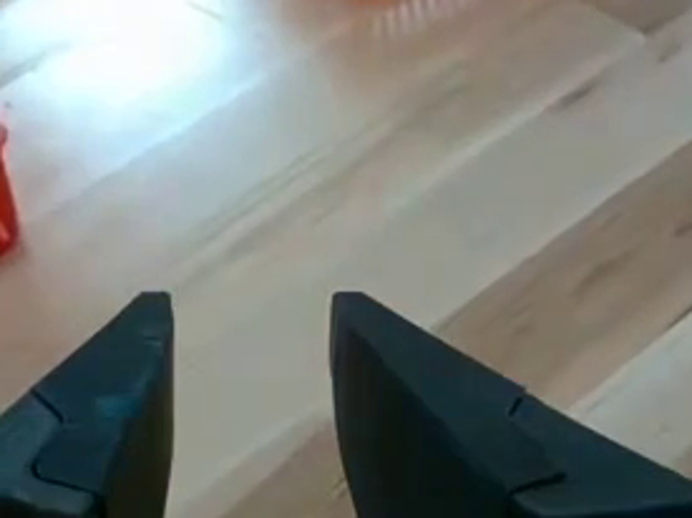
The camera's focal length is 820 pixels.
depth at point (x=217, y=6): 38 cm.
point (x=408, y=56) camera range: 35 cm.
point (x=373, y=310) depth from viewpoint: 10 cm.
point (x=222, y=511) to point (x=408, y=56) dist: 20 cm.
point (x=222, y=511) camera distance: 24 cm.
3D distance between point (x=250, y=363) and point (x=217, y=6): 19 cm.
